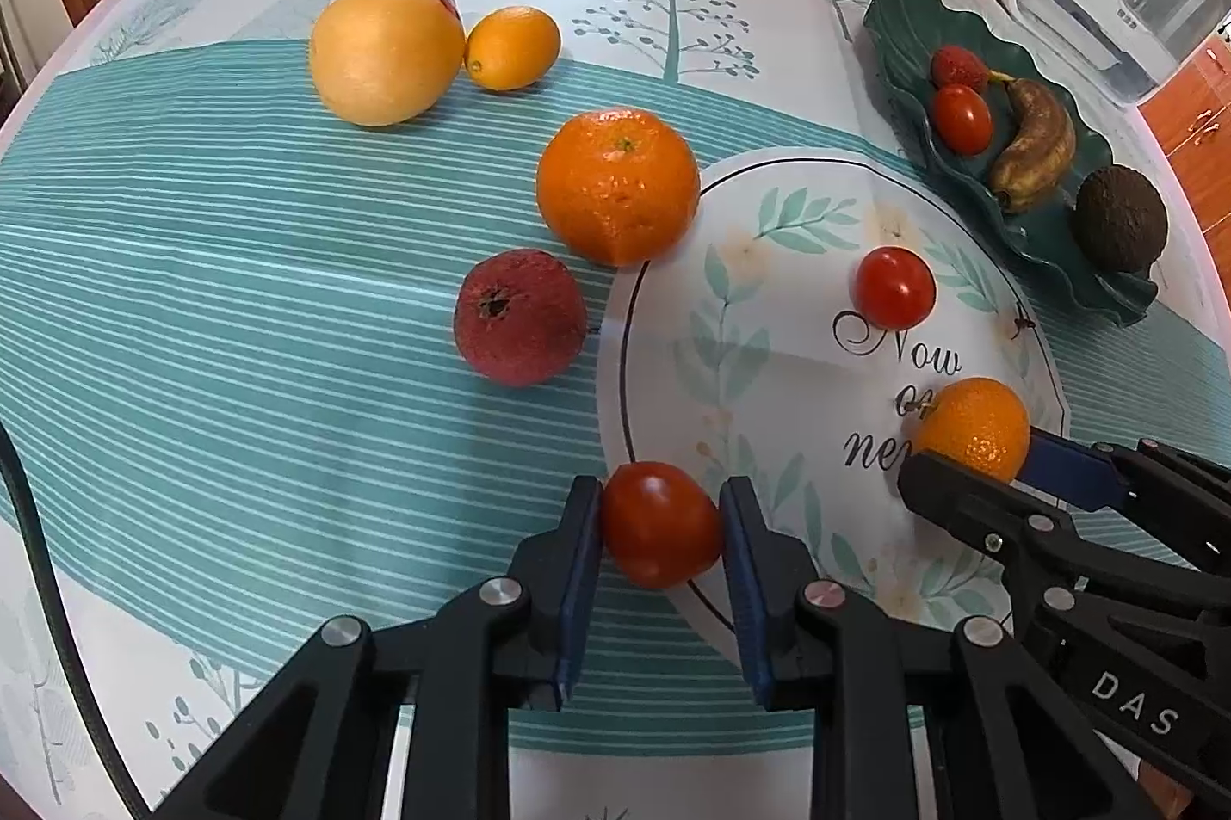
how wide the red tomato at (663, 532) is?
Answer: 25 mm.
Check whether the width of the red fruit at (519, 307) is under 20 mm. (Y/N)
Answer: N.
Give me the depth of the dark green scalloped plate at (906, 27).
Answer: 240 mm.
